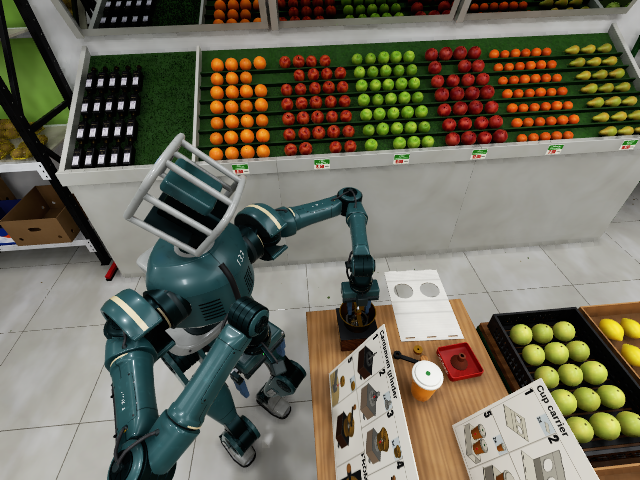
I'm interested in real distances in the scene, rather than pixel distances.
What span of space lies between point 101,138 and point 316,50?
4.832ft

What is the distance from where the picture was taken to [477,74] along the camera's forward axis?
2.253 metres

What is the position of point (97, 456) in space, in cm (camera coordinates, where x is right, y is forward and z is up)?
(-106.5, 162.6, -103.7)

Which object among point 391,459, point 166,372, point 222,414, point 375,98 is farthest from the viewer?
point 375,98

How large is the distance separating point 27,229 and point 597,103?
151.17 inches

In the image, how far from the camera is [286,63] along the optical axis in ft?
7.188

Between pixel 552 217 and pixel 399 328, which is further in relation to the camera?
pixel 552 217

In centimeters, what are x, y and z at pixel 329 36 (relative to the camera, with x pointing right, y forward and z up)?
(6.4, 230.4, 138.1)

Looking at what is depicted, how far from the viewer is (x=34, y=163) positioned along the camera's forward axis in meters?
2.024

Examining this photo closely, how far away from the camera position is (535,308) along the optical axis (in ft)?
7.263

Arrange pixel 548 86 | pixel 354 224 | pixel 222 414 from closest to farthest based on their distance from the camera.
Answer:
pixel 354 224
pixel 222 414
pixel 548 86

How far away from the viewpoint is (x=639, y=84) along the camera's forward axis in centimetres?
224.2

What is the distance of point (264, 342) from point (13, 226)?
2.558 meters

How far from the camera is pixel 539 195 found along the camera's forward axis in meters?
2.323

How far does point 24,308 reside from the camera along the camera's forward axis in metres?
2.303

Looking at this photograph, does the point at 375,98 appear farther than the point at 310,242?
No

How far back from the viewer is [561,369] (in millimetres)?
1030

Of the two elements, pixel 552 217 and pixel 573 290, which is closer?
pixel 573 290

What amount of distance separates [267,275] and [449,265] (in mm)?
1347

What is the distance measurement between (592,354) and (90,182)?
2.463 meters

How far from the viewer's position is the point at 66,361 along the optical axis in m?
2.002

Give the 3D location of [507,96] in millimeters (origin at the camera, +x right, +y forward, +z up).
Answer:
(1201, 2176, 919)

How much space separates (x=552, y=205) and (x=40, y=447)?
10.956ft
